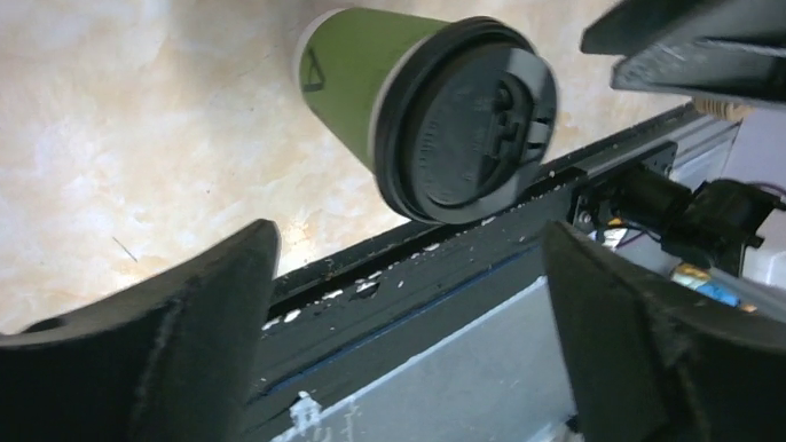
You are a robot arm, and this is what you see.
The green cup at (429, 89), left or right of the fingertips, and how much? Roughly 0.8cm to the right.
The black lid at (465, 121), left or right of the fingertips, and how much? Roughly 2.2cm to the right.
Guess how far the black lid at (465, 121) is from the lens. It's roughly 19.2cm from the lens.
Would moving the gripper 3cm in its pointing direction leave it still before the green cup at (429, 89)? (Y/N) Y
